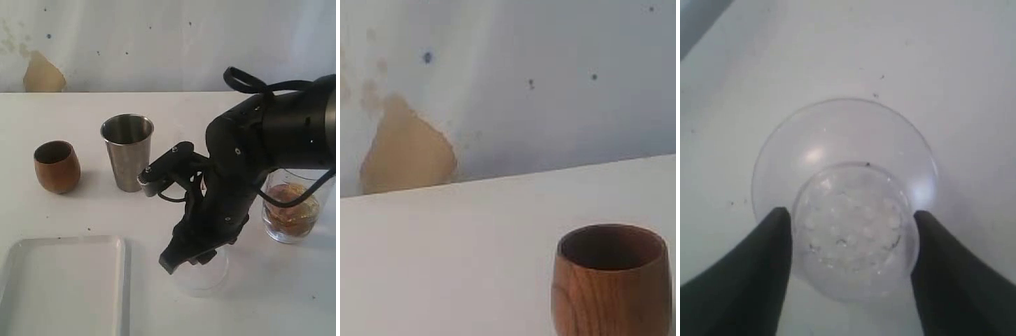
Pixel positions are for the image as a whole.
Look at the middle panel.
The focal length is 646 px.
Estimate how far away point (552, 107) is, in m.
0.737
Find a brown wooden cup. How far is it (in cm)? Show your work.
Location: (613, 295)
Endpoints: (551, 297), (671, 297)
Apparent size = 671 - 551 = 120 px
Physical size ≈ 7.1 cm
Distance = focal length × physical size / apparent size = 646 × 7.1 / 120 = 38.2 cm
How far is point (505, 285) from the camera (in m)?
0.526
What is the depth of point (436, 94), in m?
0.722
